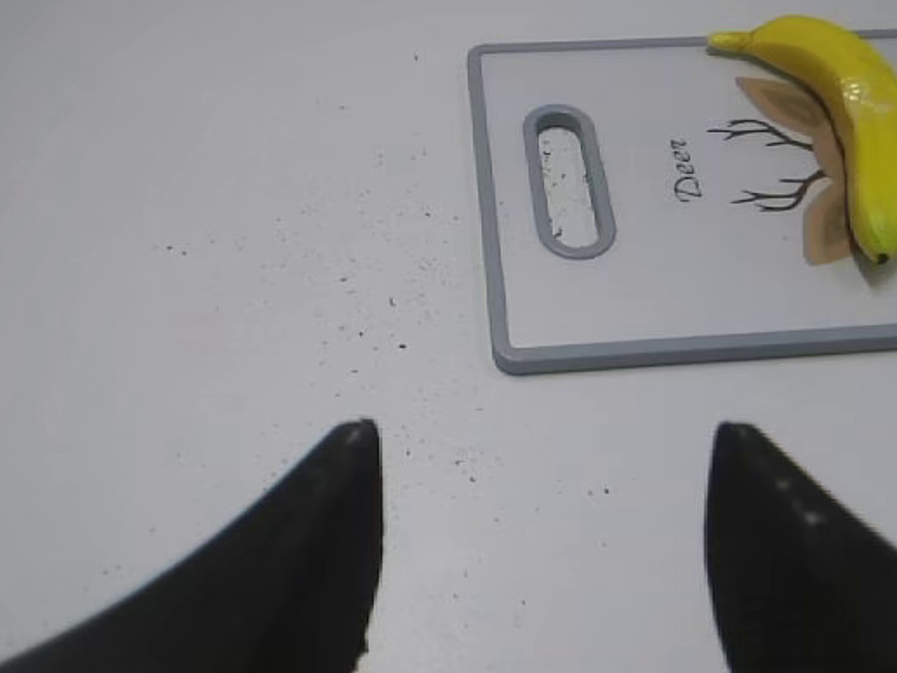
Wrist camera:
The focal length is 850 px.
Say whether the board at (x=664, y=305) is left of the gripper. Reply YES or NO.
NO
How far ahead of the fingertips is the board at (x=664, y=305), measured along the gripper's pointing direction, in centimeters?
27.3
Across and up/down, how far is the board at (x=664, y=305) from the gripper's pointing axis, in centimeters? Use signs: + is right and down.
[6.1, 9.0]
